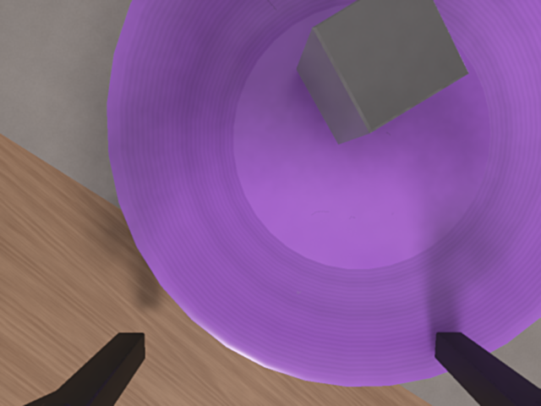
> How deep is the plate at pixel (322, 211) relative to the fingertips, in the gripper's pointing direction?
~0.014 metres
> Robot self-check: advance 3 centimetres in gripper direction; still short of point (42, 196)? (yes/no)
no
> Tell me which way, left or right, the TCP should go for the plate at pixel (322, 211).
right
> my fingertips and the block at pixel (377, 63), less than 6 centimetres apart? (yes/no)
no
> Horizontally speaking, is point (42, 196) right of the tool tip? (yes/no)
no
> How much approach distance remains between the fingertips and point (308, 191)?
~0.013 metres
